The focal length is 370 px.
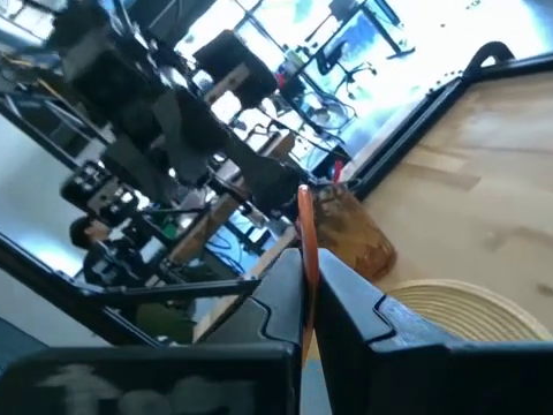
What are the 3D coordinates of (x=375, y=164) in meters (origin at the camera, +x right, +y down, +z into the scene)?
(0.178, -0.079, 0.679)

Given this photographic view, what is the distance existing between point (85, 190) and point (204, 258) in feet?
4.760

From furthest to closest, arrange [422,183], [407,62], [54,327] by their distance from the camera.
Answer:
[407,62] → [54,327] → [422,183]

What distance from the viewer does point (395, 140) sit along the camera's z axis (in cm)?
68.1

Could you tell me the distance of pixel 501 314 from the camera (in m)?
0.308

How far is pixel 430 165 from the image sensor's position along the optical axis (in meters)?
0.558

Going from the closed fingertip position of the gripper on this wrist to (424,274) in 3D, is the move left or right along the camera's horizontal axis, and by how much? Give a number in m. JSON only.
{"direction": "right", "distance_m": 0.152}

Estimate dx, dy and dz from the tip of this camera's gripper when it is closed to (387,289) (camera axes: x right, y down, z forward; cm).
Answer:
(12.0, 7.9, 33.3)

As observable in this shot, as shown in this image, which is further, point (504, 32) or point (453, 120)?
point (504, 32)

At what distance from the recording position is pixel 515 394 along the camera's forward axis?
3.6 centimetres

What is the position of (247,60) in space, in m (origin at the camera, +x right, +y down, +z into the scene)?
(-0.022, -0.108, 0.276)

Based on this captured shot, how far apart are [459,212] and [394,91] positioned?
358.9 cm

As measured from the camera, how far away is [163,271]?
5.635 feet

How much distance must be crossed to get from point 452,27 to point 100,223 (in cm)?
427.0

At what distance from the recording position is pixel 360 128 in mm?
3687

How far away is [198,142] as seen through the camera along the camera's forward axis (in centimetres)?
26.9

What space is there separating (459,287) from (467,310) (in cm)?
2.9

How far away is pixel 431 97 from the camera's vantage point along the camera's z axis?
682 mm

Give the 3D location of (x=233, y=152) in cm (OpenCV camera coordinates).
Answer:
(-7.2, -9.1, 62.4)

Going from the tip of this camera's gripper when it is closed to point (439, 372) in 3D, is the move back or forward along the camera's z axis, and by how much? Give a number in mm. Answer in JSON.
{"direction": "back", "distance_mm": 68}

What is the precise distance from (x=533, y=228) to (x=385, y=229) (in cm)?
20.7

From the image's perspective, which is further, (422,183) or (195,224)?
(195,224)

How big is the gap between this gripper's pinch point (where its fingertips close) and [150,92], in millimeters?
231

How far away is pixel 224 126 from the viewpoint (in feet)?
0.939

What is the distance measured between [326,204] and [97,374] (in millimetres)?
446

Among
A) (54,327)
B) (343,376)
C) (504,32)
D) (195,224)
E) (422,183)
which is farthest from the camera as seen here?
(54,327)

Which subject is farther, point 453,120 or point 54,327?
point 54,327
